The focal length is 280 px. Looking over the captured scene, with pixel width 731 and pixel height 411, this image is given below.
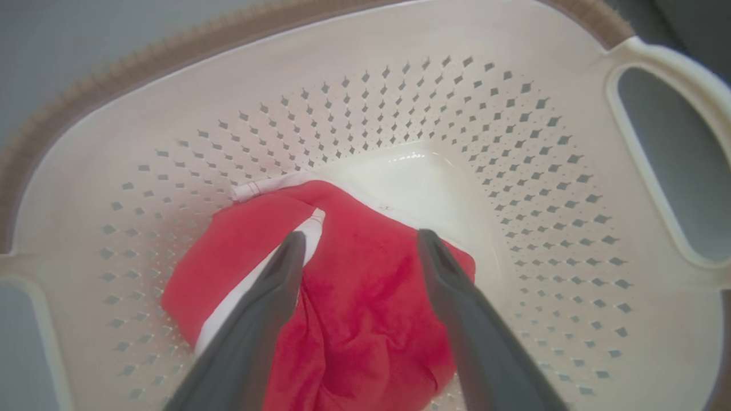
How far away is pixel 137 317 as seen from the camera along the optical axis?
0.569 ft

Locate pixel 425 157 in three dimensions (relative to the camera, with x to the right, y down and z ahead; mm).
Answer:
(55, -57, 265)

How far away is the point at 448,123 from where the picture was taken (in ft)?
0.718

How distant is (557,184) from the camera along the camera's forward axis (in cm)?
16.0

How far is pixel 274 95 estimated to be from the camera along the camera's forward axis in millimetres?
176

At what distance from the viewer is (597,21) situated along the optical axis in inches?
4.40

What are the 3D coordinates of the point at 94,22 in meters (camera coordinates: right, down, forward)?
(-0.302, -0.215, 0.281)

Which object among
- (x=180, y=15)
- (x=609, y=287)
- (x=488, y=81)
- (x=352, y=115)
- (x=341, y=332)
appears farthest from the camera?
(x=180, y=15)

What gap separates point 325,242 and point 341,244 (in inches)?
0.47

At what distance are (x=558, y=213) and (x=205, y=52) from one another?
0.212 m

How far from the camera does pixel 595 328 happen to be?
0.488ft

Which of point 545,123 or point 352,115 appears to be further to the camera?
point 352,115

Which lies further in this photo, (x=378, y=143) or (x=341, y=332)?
(x=378, y=143)

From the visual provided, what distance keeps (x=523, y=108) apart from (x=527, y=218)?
2.81 inches

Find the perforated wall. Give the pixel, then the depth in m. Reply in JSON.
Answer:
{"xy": [399, 103], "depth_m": 0.216}

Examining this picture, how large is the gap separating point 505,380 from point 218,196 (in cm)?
24.8

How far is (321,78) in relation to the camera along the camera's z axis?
0.176 m

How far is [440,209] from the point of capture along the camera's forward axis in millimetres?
262
